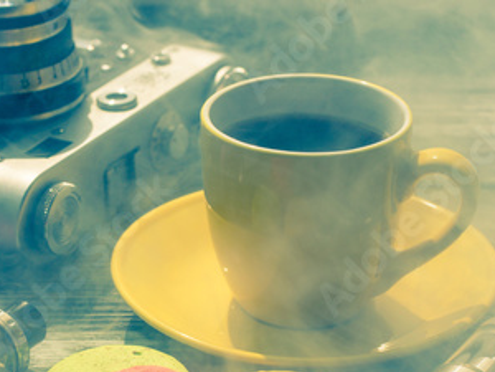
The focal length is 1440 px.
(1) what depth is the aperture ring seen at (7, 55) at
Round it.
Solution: About 50 centimetres
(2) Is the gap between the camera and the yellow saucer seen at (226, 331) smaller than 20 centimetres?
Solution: Nope
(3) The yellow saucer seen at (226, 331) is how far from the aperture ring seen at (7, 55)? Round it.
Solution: About 13 centimetres
